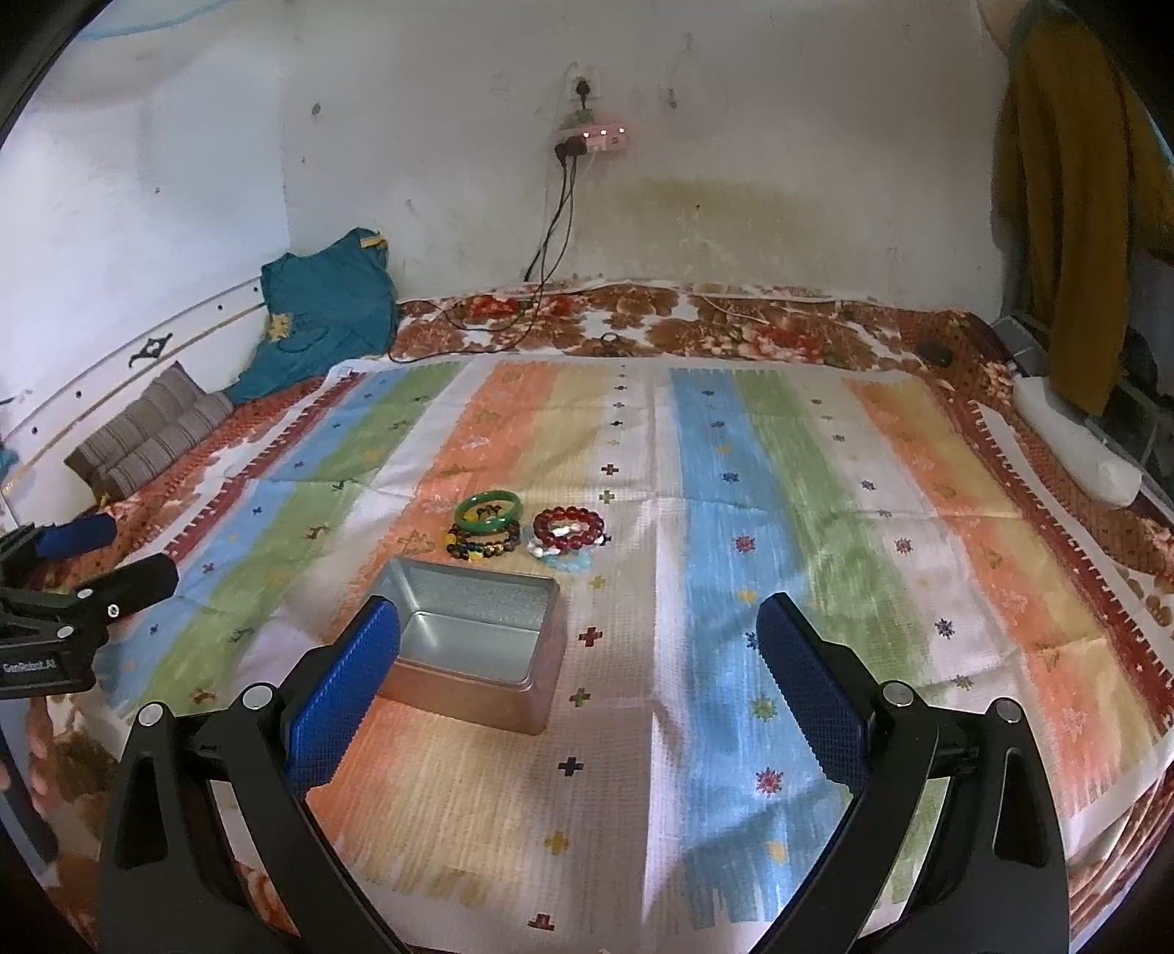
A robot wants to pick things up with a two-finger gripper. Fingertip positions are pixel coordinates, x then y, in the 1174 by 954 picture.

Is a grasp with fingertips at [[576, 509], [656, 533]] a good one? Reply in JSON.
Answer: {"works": false, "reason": "slips"}

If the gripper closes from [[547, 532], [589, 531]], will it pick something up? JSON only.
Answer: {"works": false, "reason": "too_narrow"}

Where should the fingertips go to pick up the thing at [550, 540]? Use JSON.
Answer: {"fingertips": [[523, 534], [613, 529]]}

